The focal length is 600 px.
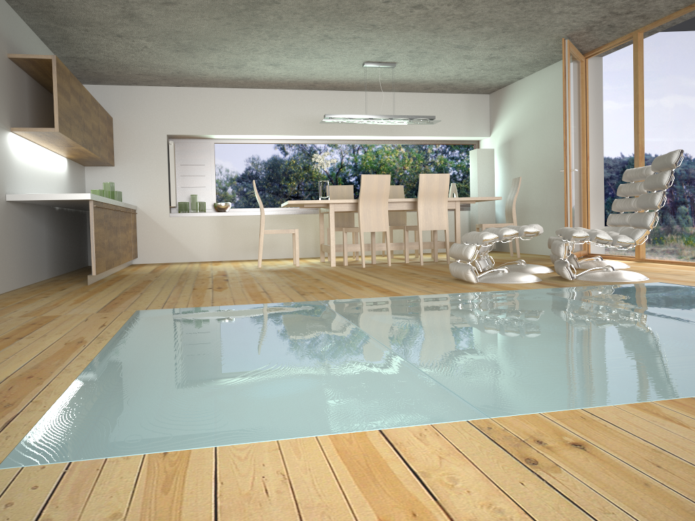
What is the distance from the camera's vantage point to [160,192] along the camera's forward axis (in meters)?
8.36

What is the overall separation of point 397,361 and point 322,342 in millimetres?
462

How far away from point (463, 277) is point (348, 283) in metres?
0.93

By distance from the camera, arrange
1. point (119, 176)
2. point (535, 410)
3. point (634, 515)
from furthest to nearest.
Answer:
1. point (119, 176)
2. point (535, 410)
3. point (634, 515)

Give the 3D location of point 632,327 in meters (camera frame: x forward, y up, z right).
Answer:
(2.63, -0.37, 1.25)

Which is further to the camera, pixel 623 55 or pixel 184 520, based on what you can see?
pixel 623 55

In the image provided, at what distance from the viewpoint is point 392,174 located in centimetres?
955

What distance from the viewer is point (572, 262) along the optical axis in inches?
221

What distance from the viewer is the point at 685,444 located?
4.22ft

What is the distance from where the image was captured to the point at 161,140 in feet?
27.4

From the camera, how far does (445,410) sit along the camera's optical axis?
5.11 feet

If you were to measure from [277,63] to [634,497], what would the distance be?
6.90 metres

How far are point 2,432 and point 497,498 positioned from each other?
118 cm

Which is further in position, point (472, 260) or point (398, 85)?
point (398, 85)

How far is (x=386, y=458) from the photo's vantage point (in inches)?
49.1

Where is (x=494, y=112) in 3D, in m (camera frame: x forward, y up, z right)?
(9.26, 2.01, 2.26)

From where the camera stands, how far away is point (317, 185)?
30.5 ft

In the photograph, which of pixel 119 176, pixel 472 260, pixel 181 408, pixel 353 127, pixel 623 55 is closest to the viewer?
pixel 181 408

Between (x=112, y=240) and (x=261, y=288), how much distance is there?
240cm

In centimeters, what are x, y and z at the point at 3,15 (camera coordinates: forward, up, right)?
(504, 190, -288)

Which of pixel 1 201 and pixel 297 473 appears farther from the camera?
pixel 1 201

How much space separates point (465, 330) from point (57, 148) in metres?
5.28

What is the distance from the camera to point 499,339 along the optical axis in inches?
96.6
